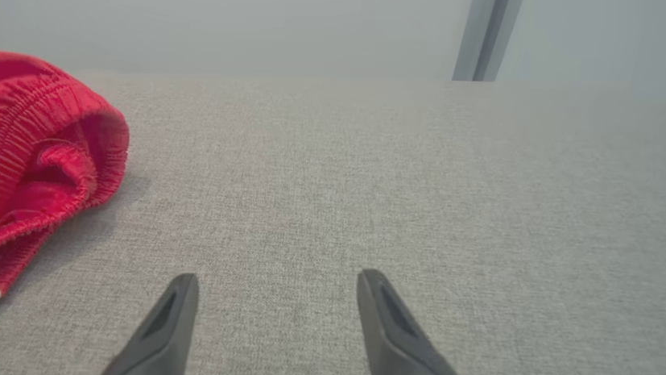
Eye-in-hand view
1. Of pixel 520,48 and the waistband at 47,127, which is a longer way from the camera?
pixel 520,48
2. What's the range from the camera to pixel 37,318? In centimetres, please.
13.5
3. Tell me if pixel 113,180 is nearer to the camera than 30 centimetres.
yep
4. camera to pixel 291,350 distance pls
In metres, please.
0.138
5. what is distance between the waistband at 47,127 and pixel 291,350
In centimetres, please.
13.0
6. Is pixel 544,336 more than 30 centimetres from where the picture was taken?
nope
